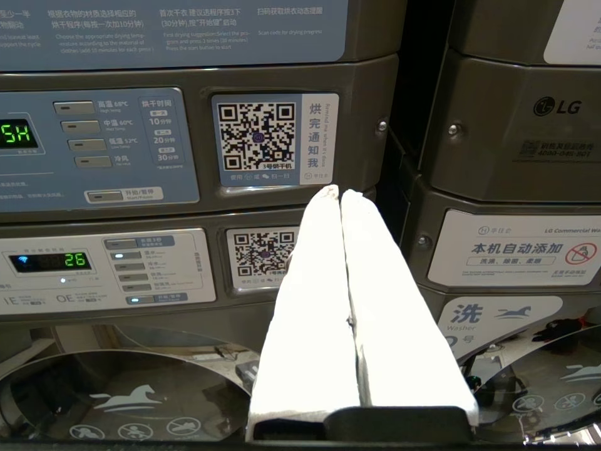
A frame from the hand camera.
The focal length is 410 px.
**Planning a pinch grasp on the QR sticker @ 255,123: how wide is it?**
6.3 cm, roughly.

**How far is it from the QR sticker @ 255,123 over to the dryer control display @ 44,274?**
That's roughly 26.8 cm.

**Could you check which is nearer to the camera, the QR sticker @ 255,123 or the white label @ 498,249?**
Looks like the QR sticker.

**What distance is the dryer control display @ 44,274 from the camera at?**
I'd say 40.9 cm.

